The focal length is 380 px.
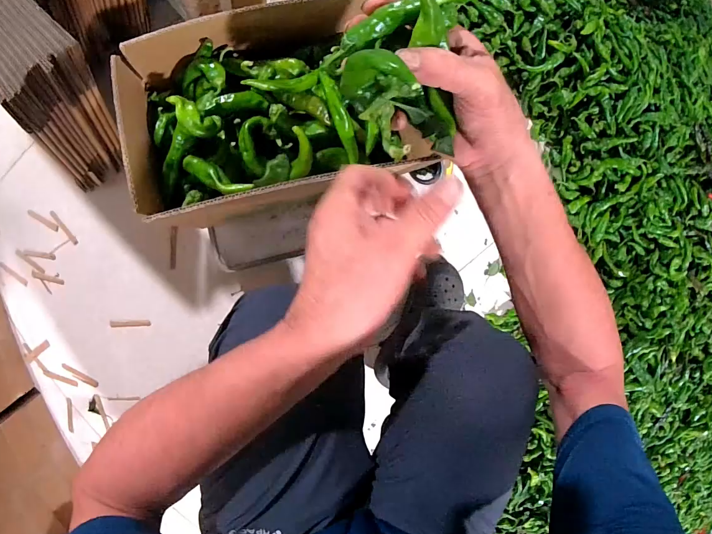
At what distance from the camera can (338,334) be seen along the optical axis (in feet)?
0.685

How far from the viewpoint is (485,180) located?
0.902 ft

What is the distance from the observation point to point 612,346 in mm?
281

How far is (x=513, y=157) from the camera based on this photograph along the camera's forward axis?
0.255 meters

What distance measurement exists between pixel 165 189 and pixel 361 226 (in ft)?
0.812

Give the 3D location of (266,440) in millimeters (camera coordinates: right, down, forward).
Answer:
(-75, 147, 293)

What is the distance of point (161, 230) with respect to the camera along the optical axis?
2.119 feet

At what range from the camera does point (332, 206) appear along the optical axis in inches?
9.10

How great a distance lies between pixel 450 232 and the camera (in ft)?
2.503

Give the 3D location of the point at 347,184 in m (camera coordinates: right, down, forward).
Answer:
(-0.005, -0.053, 0.241)

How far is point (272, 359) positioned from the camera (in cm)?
21.6

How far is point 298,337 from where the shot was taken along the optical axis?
0.213 meters

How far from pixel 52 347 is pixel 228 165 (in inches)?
24.13

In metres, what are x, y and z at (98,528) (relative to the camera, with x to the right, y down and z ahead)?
(-0.185, 0.189, 0.180)
